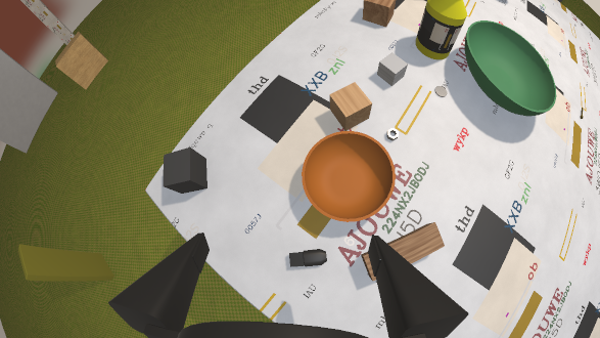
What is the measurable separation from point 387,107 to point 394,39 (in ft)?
0.44

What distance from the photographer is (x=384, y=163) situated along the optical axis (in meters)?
0.25

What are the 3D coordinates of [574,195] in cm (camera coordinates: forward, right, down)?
(20.3, 43.7, 4.3)

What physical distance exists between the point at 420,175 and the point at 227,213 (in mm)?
234

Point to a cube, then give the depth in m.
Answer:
[350,106], 0.260 m

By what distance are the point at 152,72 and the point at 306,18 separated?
4.533 ft

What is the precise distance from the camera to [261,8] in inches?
51.07

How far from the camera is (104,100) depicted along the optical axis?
131.6cm

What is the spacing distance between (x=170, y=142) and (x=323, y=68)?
1019mm

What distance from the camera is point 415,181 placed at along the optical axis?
259 mm

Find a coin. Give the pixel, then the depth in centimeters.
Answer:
[441,91], 28.5 centimeters

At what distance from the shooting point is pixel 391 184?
0.23 m

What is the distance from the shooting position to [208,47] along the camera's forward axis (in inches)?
49.31

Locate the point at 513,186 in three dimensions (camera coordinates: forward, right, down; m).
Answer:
(0.233, 0.282, 0.024)

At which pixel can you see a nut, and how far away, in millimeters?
[393, 131], 277 millimeters

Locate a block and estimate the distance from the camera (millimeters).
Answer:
(412, 245), 216 millimeters

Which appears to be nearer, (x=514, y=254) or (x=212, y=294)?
(x=514, y=254)

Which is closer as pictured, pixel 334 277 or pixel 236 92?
pixel 334 277

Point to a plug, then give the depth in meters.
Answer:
[308, 258], 0.242 meters

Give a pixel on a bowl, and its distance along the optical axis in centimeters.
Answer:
(349,176), 26.9 centimeters

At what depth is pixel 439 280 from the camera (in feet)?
0.73

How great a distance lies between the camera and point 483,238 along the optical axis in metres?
0.22

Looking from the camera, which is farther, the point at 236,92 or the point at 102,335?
the point at 102,335
